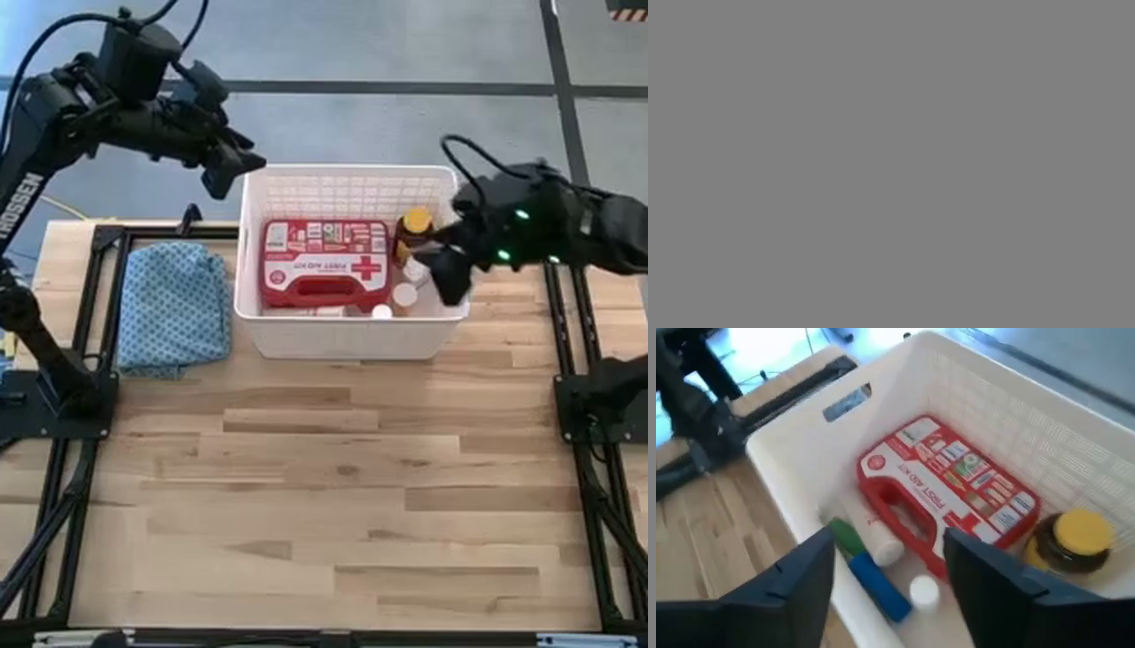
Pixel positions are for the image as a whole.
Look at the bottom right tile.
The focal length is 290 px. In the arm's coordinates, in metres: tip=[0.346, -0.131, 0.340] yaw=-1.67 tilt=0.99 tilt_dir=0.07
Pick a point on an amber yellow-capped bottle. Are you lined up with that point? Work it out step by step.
Amber yellow-capped bottle: pixel (1074, 540)
Going straight down, the gripper lands at: (937, 644)
Offset right in the image ~ 0.151 m
Offset up in the image ~ 0.072 m
Image right, in the arm's axes = (cos(yaw), sin(yaw)) = (cos(-1.67), sin(-1.67)) = (-0.099, -0.995)
Image up, in the arm's axes = (-sin(yaw), cos(yaw)) = (0.995, -0.099)
Move = offset right * image right + offset up * image up = 0.151 * (-0.099, -0.995) + 0.072 * (0.995, -0.099) = (0.057, -0.157) m
Goal = tip + move = (0.346, -0.131) + (0.057, -0.157) = (0.403, -0.288) m
Length of the move = sqrt(0.057**2 + (-0.157)**2) = 0.167 m
Lined up (within 0.02 m)? 0.167 >= 0.02, so no
